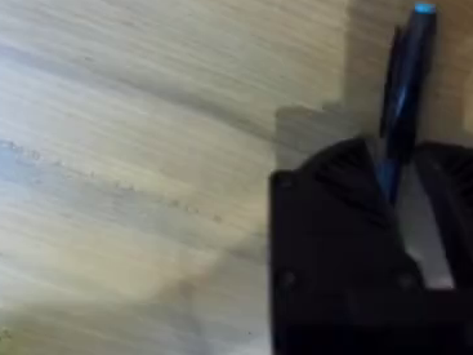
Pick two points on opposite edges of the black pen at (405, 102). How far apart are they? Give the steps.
Real size: about 1.5 cm
Edges: (384, 99), (418, 105)
Apparent size = sqrt((418 - 384)^2 + (105 - 99)^2) = 35 px
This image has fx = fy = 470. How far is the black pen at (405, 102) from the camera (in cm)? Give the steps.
Distance from the camera = focal length * real size / apparent size = 470 * 1.5 / 35 = 20.1 cm
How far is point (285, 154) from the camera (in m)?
0.206
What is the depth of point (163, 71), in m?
0.190
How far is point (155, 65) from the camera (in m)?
0.189
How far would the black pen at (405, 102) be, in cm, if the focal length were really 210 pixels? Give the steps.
Distance from the camera = focal length * real size / apparent size = 210 * 1.5 / 35 = 9.0 cm
